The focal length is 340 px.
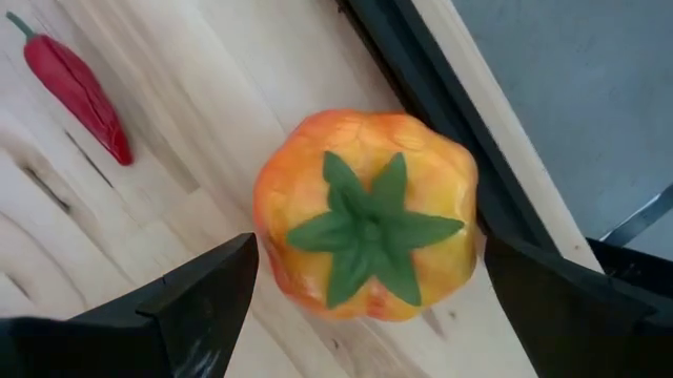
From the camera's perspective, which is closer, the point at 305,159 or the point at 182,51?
the point at 305,159

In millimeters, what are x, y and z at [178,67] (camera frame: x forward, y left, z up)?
(145, 69, 53)

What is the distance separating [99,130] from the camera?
0.137 metres

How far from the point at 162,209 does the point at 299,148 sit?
0.080m

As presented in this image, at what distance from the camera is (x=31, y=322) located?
3.7 centimetres

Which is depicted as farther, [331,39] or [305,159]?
[331,39]

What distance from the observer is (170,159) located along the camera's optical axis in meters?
0.148

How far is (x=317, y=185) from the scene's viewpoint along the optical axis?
0.101 meters

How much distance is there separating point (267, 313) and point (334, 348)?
0.037 m

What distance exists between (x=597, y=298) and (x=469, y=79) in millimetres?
118

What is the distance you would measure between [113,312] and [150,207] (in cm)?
10.0

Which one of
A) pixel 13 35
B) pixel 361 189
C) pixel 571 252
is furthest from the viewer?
pixel 571 252

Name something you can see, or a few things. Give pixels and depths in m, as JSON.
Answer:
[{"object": "orange-red pepper", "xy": [367, 214], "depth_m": 0.101}, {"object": "red chilli", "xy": [77, 86], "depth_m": 0.134}, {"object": "dark frame rail", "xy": [463, 113], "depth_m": 0.145}]

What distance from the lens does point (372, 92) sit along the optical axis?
15.7 cm

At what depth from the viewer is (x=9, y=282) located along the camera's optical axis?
14.4cm

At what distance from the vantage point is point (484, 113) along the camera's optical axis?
0.162 m

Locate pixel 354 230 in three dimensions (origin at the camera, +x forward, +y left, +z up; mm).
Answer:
(102, -4, -12)

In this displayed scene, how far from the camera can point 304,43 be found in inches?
5.93
